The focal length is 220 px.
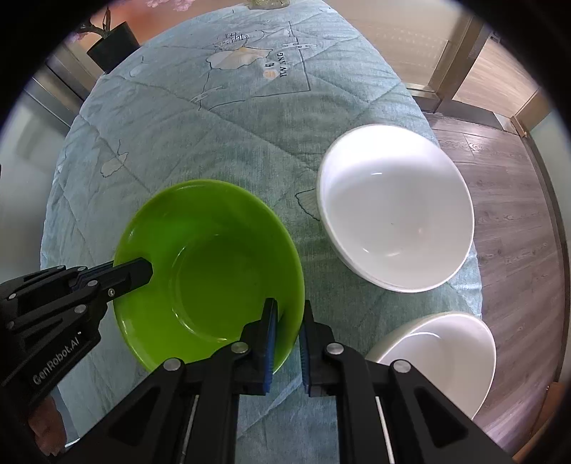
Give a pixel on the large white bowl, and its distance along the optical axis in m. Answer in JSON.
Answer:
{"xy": [396, 207], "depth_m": 0.151}

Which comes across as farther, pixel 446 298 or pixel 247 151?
pixel 247 151

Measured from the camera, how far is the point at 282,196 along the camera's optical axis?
16.3 cm

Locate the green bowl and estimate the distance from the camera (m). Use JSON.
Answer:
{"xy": [211, 261], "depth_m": 0.149}

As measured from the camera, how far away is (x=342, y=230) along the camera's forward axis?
153 mm

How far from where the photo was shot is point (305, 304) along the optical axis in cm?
10.3

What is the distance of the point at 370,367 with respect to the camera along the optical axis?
68 millimetres

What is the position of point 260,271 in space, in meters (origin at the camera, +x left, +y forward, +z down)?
(0.018, 0.144, 0.017)

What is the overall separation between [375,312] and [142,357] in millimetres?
159

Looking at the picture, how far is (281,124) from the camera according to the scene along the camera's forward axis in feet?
0.579

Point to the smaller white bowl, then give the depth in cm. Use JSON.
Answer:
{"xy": [443, 350], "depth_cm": 12.7}

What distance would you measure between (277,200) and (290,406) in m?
0.160

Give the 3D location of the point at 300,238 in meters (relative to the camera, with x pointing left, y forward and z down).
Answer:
(-0.009, 0.156, -0.005)

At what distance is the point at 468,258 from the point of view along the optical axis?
0.139m

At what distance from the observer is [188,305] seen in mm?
144

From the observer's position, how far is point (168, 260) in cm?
14.3

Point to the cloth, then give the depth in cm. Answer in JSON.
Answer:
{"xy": [214, 125], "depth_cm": 18.3}

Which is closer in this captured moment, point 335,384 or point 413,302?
point 335,384

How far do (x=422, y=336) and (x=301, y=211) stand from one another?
0.134 meters

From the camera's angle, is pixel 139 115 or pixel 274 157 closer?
pixel 274 157

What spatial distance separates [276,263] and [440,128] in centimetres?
104.2
